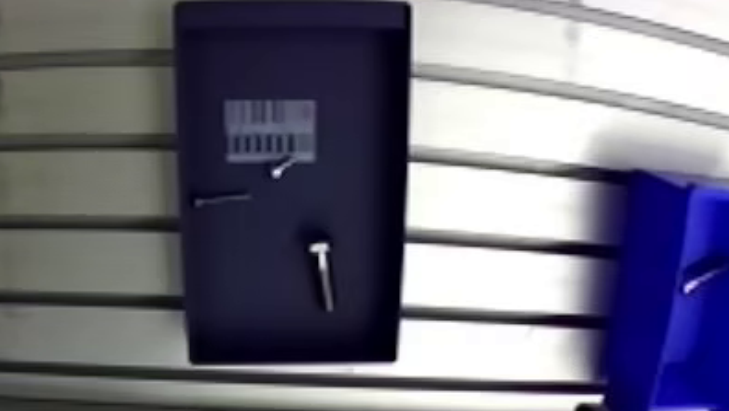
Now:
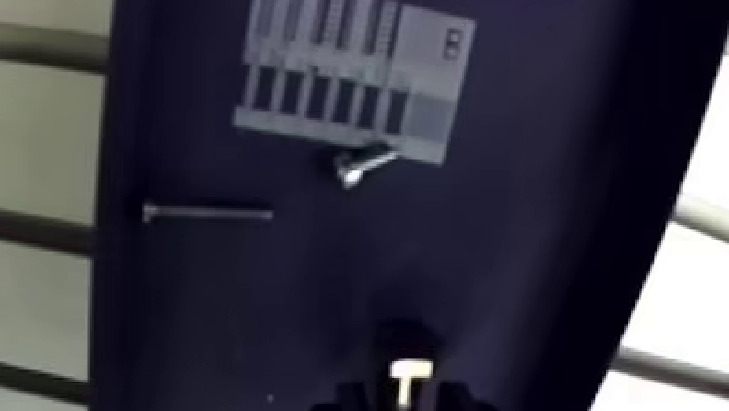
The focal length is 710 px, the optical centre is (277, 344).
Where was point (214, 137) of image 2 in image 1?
[220, 167]
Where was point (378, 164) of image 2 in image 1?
[288, 165]
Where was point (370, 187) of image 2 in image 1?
[287, 176]
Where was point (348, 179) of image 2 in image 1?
[275, 174]
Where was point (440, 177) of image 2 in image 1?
[317, 167]
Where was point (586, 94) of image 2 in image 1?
[371, 117]
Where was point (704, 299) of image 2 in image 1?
[469, 197]
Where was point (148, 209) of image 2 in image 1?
[198, 201]
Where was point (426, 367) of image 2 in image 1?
[326, 246]
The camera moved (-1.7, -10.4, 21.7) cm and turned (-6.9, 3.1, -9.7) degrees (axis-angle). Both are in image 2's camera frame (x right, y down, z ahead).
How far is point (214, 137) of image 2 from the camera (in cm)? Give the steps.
Match in image 1: (220, 167)
Lens distortion: too large to triangulate
Depth by eye ≈ 16.0 cm
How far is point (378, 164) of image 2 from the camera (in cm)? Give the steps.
Match in image 1: (288, 165)
Lens distortion: small
Corrected for the turn = (288, 165) rotated by (6.9, -3.1, 9.7) degrees = (288, 73)
Parallax in y = 73 − 164 = -91 px
Pixels from centre = 73 − 344 = -271 px
Depth = (focal length × move down − pixels from centre × move ahead) ÷ parallax = (710 × (-10.4) − (-271) × 21.7) ÷ (-91) = (-7384 − (-5880.7)) ÷ (-91) = -1503.3 ÷ (-91) = 16.5 cm
